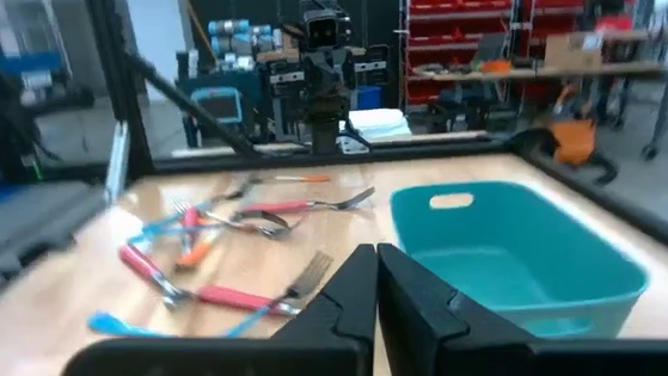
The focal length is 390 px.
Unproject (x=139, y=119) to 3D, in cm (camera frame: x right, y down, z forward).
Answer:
(-35.2, -12.3, 70.0)

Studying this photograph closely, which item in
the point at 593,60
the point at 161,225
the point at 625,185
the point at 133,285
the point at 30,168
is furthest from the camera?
the point at 593,60

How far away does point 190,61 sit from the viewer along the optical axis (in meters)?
2.67

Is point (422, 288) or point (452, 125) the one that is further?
point (452, 125)

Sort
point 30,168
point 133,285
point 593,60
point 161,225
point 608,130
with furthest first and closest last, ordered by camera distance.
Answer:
point 608,130 > point 593,60 > point 30,168 > point 161,225 > point 133,285

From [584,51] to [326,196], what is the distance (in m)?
2.94

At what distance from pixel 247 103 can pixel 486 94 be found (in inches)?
76.07

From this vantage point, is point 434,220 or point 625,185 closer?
point 434,220

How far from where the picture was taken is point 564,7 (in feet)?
12.70

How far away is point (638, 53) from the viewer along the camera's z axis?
9.823ft

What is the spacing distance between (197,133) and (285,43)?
0.88 m

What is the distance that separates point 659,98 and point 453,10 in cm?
198.5

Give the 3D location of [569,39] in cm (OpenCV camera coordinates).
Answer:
(165.8, -104.4, 269.4)

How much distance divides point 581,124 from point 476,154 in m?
2.50

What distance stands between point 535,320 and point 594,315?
0.04 m

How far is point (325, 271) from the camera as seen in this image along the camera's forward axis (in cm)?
40.6

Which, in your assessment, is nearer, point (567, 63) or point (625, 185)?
point (625, 185)

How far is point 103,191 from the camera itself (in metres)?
0.67

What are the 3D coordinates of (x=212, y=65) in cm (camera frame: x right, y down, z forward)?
(-86.0, -86.7, 273.3)

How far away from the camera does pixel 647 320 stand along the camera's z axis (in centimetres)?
31.1

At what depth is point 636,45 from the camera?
3006 millimetres

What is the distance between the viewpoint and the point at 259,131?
269.2cm

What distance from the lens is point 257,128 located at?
8.830ft
